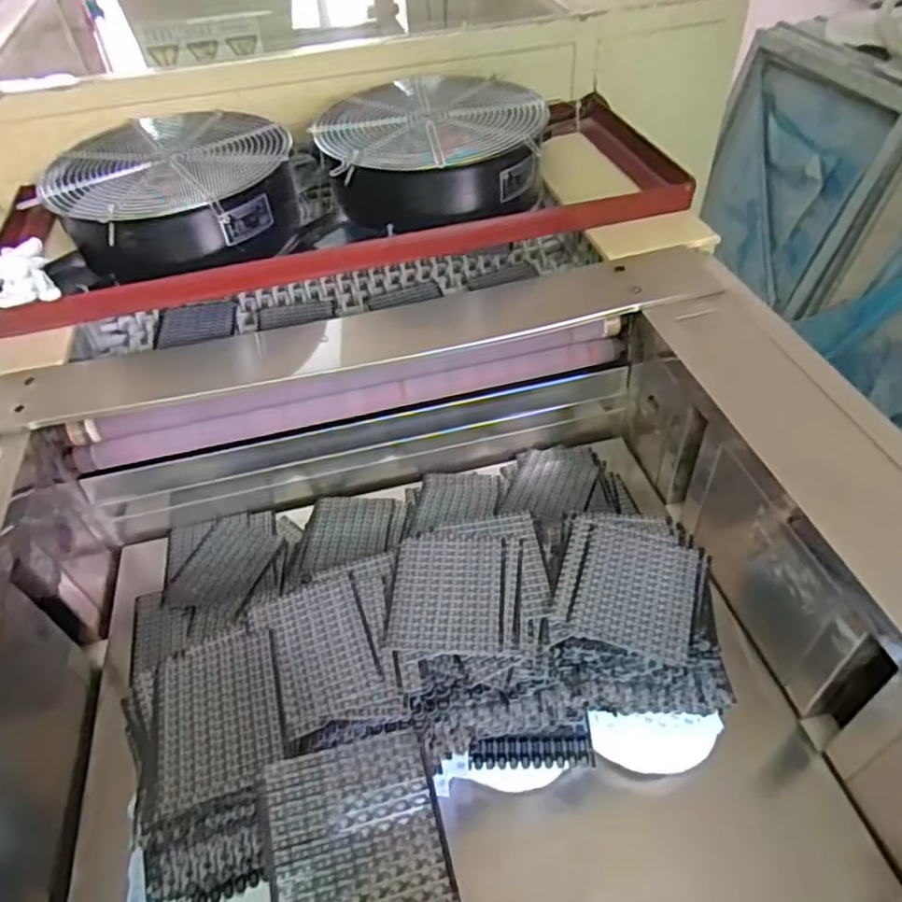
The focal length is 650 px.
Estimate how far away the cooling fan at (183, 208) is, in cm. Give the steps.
Opposite edges: (37, 198), (291, 148)
Physical size ≈ 34.9 cm
Size in pixels = sqrt((291 - 37)^2 + (198 - 148)^2) = 259 px
Depth = focal length * physical size / size in pixels = 650 * 34.9 / 259 = 87.6 cm
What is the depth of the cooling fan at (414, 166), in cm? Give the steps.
Opposite edges: (317, 152), (549, 113)
Physical size ≈ 34.0 cm
Size in pixels = sqrt((549 - 317)^2 + (152 - 113)^2) = 235 px
Depth = focal length * physical size / size in pixels = 650 * 34.0 / 235 = 94.0 cm
